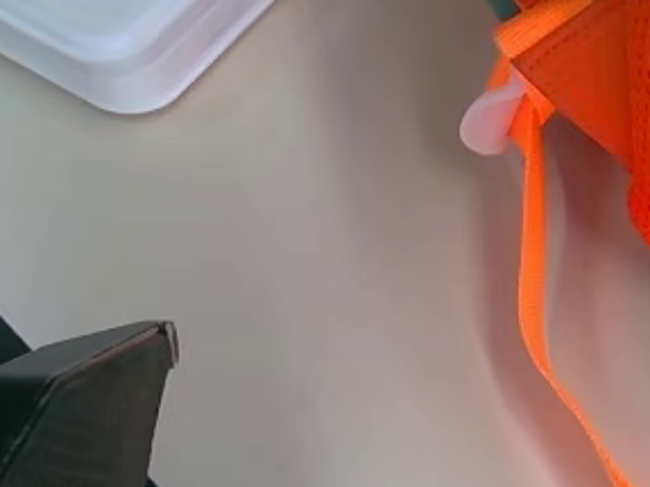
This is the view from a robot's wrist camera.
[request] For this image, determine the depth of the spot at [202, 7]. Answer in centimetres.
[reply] 26.1 centimeters
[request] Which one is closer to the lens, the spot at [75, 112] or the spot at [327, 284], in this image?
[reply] The spot at [327, 284]
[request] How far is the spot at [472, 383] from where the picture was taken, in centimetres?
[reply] 20.2 centimeters
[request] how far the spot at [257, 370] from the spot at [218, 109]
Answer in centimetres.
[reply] 8.7 centimeters
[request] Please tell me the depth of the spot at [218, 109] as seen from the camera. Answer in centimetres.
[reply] 26.8 centimeters
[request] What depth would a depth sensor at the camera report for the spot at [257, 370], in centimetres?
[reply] 21.7 centimeters
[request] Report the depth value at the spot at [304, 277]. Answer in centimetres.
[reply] 22.9 centimeters
